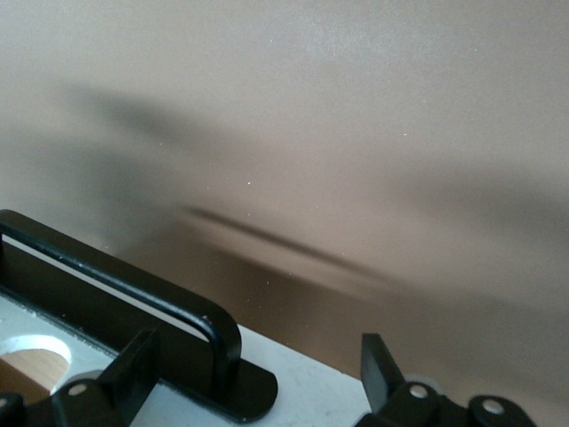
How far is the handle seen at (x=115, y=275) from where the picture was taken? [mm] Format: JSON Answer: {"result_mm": 154}
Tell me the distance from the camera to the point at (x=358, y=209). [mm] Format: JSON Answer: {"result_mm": 258}
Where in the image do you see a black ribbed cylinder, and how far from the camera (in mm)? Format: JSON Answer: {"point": null, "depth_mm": null}
